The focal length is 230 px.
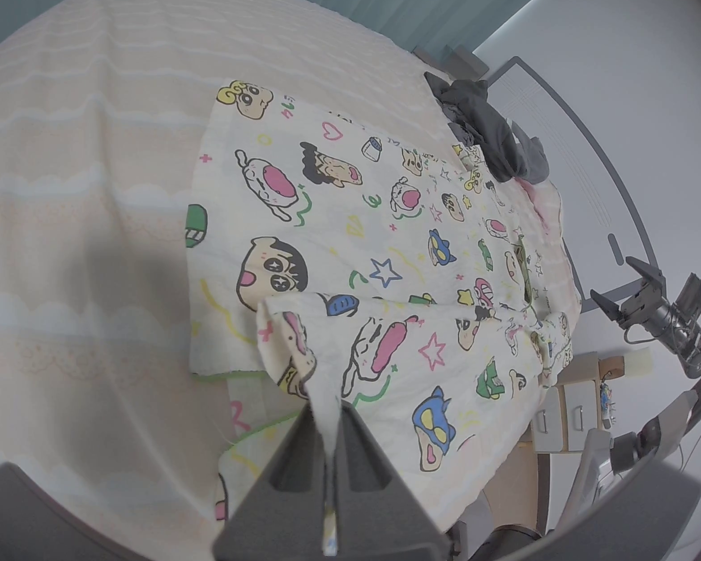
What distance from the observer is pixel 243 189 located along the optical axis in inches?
5.21

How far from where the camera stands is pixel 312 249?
0.142 m

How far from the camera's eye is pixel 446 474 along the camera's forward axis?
0.139m

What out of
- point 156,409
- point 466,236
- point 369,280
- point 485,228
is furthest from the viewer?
point 485,228

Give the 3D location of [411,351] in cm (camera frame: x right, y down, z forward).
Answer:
(3.6, 4.2, 13.4)

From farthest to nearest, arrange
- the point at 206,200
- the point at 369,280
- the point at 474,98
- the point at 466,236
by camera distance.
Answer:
the point at 474,98 → the point at 466,236 → the point at 369,280 → the point at 206,200

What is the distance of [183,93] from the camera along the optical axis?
0.427 feet

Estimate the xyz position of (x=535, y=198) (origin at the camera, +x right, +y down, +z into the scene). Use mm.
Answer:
(710, -308, 730)

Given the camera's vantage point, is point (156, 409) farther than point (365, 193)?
No

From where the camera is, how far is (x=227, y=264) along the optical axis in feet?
0.345

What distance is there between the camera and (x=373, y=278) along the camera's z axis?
0.166 m

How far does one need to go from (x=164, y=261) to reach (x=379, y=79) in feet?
1.662

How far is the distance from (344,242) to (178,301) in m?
0.113

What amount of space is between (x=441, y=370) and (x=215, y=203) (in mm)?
176

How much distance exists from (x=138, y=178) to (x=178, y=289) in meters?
0.075

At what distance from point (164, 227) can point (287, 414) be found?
11.6cm

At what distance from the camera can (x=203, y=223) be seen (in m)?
0.110

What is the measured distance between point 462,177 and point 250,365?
0.390 meters

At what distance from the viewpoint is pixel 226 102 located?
137 mm

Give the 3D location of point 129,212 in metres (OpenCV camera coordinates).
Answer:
(-0.116, -0.037, 0.088)

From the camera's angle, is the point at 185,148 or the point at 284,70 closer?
the point at 185,148

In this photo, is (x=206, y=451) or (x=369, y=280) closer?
(x=206, y=451)

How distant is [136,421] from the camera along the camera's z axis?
6.4 centimetres
